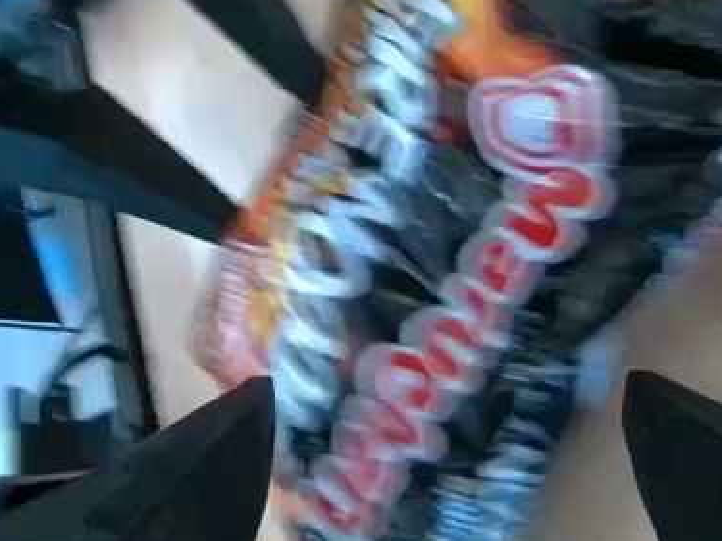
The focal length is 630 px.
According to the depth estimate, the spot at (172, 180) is 16.9 centimetres from the camera.
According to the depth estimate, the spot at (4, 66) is 17.2 centimetres from the camera.
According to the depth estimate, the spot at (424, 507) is 10.6 centimetres from the camera.
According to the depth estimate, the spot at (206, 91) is 24.1 centimetres from the camera.
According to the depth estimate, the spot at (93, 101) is 17.6 centimetres from the camera.
